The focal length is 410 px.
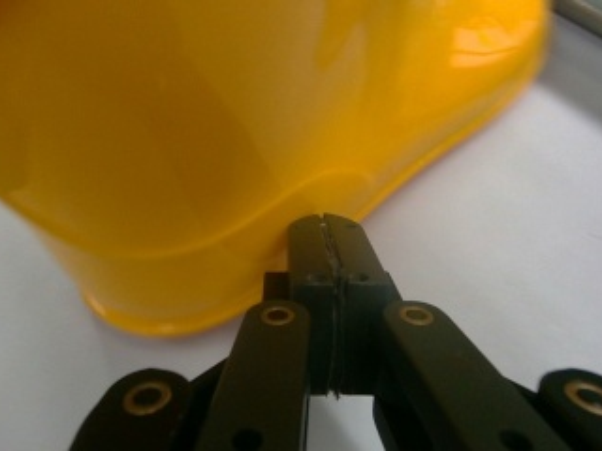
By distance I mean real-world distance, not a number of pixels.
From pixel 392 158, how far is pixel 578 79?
9.5 centimetres

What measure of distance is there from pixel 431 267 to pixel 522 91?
9.1 cm

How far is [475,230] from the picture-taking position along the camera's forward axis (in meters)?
0.139

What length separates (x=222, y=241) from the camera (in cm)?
12.6

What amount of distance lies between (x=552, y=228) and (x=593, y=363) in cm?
4.4

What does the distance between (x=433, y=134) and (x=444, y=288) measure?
56mm

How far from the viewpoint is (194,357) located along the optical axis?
0.103 metres

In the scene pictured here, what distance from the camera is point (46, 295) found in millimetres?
132

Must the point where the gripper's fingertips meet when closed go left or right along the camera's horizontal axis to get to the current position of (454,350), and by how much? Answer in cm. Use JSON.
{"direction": "right", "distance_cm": 1.8}

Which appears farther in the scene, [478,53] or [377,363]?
[478,53]

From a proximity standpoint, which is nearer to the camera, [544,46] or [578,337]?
[578,337]

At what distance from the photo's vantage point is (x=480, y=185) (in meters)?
0.148

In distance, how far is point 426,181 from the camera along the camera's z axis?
14.7cm

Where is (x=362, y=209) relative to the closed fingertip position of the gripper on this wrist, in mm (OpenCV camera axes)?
(15, -14, 23)

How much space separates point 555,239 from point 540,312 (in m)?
0.027

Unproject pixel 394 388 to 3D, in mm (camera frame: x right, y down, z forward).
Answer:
(16, 28, 71)

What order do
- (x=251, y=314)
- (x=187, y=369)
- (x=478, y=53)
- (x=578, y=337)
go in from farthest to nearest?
(x=478, y=53)
(x=578, y=337)
(x=187, y=369)
(x=251, y=314)

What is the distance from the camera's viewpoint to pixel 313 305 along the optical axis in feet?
0.257

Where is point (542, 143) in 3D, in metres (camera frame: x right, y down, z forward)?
(0.091, -0.031, 0.156)

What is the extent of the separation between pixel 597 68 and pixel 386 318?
0.562 ft

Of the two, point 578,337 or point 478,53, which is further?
point 478,53

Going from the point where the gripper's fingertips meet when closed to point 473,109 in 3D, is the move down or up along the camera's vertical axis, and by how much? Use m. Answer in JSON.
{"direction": "up", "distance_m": 0.052}

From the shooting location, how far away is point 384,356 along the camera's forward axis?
0.232 feet

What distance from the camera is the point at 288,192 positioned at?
13.6 centimetres

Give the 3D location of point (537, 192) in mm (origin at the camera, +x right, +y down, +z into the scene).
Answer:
(83, -12, 145)

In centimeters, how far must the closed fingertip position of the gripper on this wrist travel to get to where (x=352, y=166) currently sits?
4.3

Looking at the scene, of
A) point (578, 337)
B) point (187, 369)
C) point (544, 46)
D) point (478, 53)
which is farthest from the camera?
point (544, 46)
